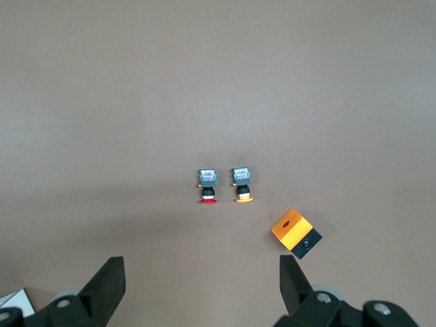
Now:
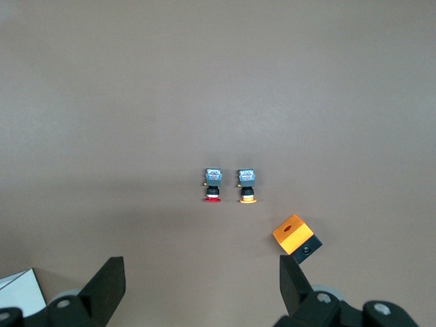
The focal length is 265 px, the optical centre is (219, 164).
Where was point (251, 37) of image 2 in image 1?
[235, 33]
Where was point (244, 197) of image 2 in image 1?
[240, 196]
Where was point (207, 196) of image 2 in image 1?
[202, 198]
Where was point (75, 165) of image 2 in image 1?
[63, 176]
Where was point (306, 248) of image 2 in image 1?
[306, 243]
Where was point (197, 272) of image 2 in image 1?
[197, 276]
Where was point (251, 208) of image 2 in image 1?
[247, 207]
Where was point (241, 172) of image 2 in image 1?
[235, 171]
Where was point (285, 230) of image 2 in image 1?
[283, 226]
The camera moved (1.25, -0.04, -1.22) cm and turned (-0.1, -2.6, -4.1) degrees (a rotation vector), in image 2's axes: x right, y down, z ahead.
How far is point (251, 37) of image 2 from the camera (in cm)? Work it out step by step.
Same point in image 1: (235, 33)
Lens distortion: small
With the camera's turn undone = (235, 33) rotated by (0.1, 2.6, 4.1) degrees = (257, 34)
Parallax in x = 257 - 251 = 6 px, too small to triangulate
Depth ≈ 59.9 cm
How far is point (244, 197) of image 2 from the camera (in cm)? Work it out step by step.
Same point in image 1: (240, 196)
Lens distortion: small
With the camera's turn undone = (240, 196) rotated by (0.1, 2.6, 4.1) degrees = (250, 198)
Parallax in x = 250 - 244 = 6 px, too small to triangulate
Depth ≈ 60.4 cm
